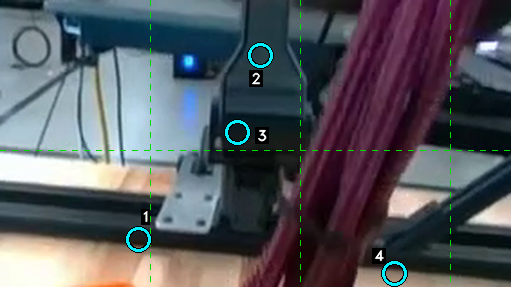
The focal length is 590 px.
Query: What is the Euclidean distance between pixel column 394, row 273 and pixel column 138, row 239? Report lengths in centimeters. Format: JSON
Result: {"estimate_cm": 23.2}
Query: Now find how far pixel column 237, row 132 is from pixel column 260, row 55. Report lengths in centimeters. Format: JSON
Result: {"estimate_cm": 6.4}
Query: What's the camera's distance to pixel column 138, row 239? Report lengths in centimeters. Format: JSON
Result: {"estimate_cm": 52.1}
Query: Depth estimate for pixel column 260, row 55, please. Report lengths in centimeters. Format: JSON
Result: {"estimate_cm": 47.4}
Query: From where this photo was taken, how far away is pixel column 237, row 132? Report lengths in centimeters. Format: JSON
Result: {"estimate_cm": 47.5}
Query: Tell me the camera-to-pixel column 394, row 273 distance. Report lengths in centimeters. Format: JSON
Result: {"estimate_cm": 51.6}
